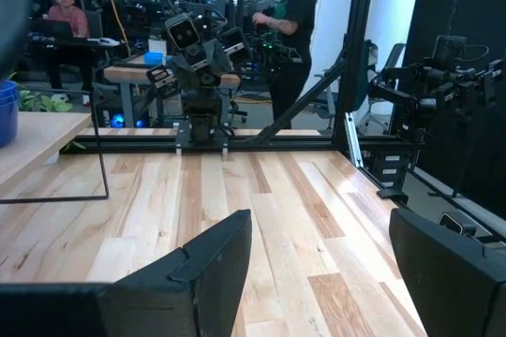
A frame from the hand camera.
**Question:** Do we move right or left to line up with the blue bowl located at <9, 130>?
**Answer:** Left.

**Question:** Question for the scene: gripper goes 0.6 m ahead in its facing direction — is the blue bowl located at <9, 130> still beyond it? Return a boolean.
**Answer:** False

